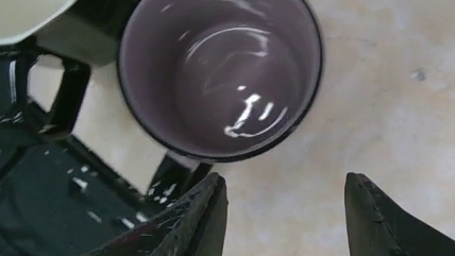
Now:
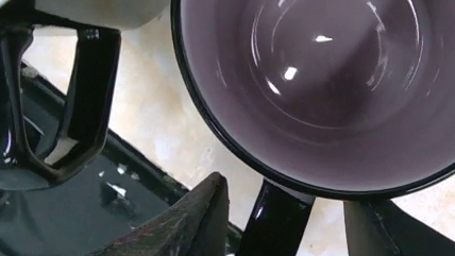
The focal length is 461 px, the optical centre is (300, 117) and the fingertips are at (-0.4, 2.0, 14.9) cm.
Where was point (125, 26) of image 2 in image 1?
[95, 63]
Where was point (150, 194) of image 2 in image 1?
[103, 187]
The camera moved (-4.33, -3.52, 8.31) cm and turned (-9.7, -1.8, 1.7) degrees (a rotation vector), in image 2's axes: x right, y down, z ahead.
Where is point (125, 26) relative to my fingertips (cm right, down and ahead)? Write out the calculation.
Match in image 1: (95, 63)
Lens distortion: small
With the camera's turn undone = (95, 63) rotated by (9.7, 1.8, -1.7) degrees = (103, -11)
Shift in y = -11 - 26 = -37 px
Pixels from centre = -11 - 117 = -128 px
Depth = (focal length * move down - pixels from centre * move ahead) / shift = (461 * (-3.52) - (-128) * 8.31) / (-37) = (-1622.72 - (-1063.68)) / (-37) = -559.04 / (-37) = 15.1 cm
Right of the camera = (x - centre x) * depth / focal length = (125 - 300) * 15.1 / 461 = -5.7 cm
Down from the camera = (y - centre y) * depth / focal length = (26 - 117) * 15.1 / 461 = -3.0 cm
Offset = (right, down, depth) - fingertips = (-5.7, -3.0, 15.1) - (-0.4, 2.0, 14.9) = (-5.3, -5.0, 0.2) cm
Would the fingertips close on that exact spot? no
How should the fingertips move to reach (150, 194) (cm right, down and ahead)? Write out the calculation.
Match in image 1: (103, 187)
Lens distortion: small
With the camera's turn undone = (103, 187) rotated by (9.7, 1.8, -1.7) degrees = (123, 113)
Shift in y = 113 - 194 = -81 px
Pixels from centre = 113 - 117 = -4 px
Depth = (focal length * move down - pixels from centre * move ahead) / shift = (461 * (-3.52) - (-4) * 8.31) / (-81) = (-1622.72 - (-33.24)) / (-81) = -1589.48 / (-81) = 19.6 cm
Right of the camera = (x - centre x) * depth / focal length = (150 - 300) * 19.6 / 461 = -6.4 cm
Down from the camera = (y - centre y) * depth / focal length = (194 - 117) * 19.6 / 461 = 3.3 cm
Offset = (right, down, depth) - fingertips = (-6.4, 3.3, 19.6) - (-0.4, 2.0, 14.9) = (-6.0, 1.3, 4.7) cm
Would the fingertips close on that exact spot? no
